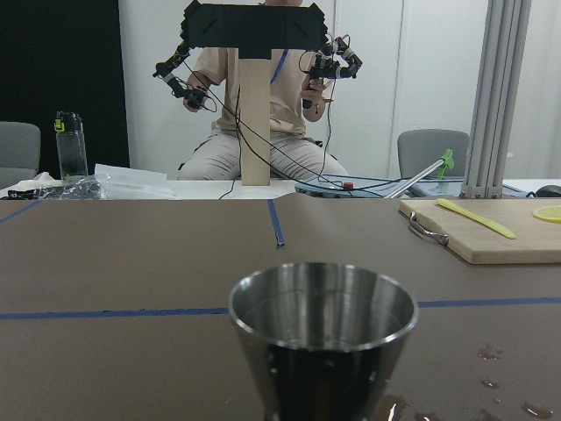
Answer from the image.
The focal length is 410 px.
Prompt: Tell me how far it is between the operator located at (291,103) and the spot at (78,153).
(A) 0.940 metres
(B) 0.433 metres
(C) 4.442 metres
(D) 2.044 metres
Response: (A)

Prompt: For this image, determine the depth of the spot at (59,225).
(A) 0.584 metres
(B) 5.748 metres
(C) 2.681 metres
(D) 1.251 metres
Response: (A)

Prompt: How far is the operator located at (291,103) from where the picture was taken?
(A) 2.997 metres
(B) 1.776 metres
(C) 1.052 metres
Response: (B)

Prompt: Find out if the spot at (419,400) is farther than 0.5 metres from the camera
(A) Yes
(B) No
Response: (B)

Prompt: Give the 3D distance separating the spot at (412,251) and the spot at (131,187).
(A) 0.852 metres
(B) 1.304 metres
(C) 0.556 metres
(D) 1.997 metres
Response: (A)

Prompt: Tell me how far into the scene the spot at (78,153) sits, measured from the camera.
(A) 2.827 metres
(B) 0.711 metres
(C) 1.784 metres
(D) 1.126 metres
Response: (D)

